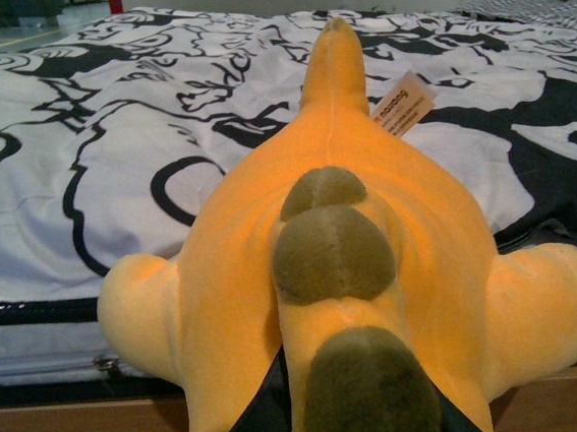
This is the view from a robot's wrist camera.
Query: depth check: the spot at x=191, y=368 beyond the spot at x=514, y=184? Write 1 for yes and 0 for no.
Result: 0
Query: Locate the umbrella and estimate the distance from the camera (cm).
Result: This photo doesn't show any umbrella.
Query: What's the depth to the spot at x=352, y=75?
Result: ~20 centimeters
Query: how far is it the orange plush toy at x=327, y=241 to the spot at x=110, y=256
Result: ~20 centimeters
